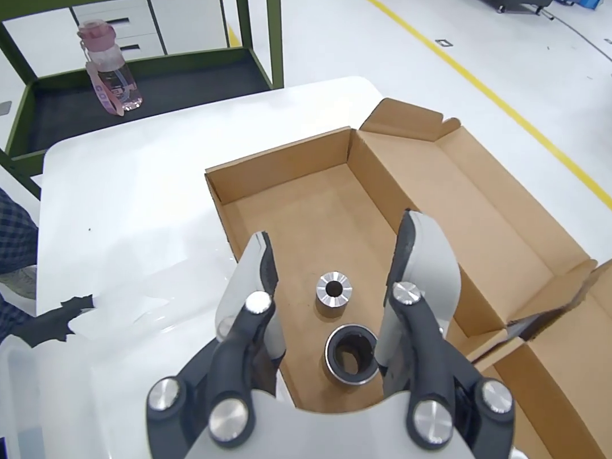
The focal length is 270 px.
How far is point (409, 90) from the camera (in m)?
1.66
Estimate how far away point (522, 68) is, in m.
1.95
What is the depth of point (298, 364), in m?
0.29
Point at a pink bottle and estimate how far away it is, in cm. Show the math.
Pixel: (98, 36)
Edges: (89, 73), (124, 59)
Apparent size = √((124 − 89)² + (73 − 59)²) = 38 px
Actual size ≈ 8.9 cm
Distance = focal length × actual size ÷ apparent size = 270 × 8.9 ÷ 38 = 63.2 cm
